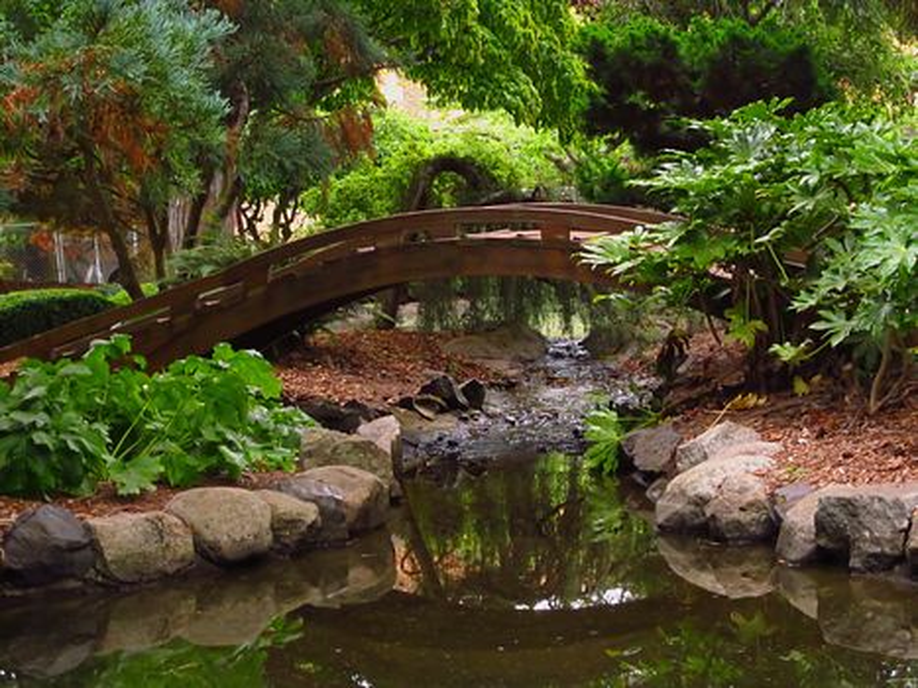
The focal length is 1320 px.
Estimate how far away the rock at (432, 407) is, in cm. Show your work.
Edge pixels: (413, 407), (447, 407)
Actual span ≈ 32.5 cm
Span in pixels = 447 - 413 = 34 px
Depth = focal length * actual span / span in pixels = 1320 * 32.5 / 34 = 1261.8 cm
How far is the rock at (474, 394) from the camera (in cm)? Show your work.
Edge pixels: (473, 378), (473, 409)
Actual span ≈ 30.7 cm
Span in pixels = 409 - 378 = 31 px
Depth = focal length * actual span / span in pixels = 1320 * 30.7 / 31 = 1307.2 cm
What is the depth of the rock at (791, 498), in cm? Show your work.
Edge pixels: (777, 516), (814, 486)
Actual span ≈ 26.3 cm
Span in pixels = sqrt((814 - 777)^2 + (516 - 486)^2) = 48 px
Depth = focal length * actual span / span in pixels = 1320 * 26.3 / 48 = 723.2 cm
